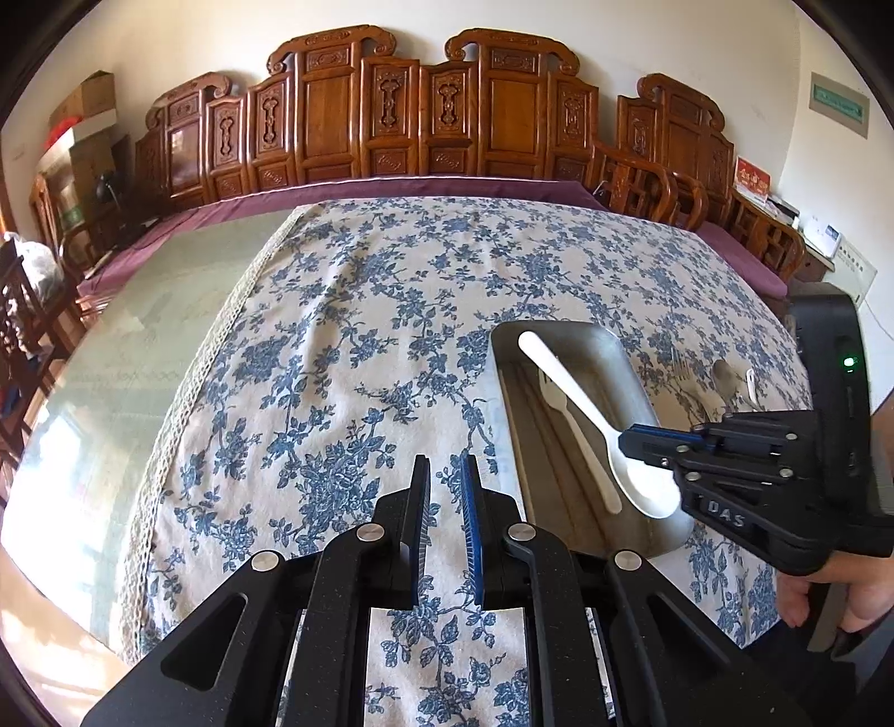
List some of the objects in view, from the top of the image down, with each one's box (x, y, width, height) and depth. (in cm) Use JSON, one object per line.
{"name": "floral tablecloth", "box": [124, 197, 685, 530], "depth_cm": 34.3}
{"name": "metal tray", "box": [491, 320, 202, 237], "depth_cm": 24.2}
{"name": "fork", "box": [670, 348, 55, 74], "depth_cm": 33.6}
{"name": "fork", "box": [538, 369, 84, 145], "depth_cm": 30.0}

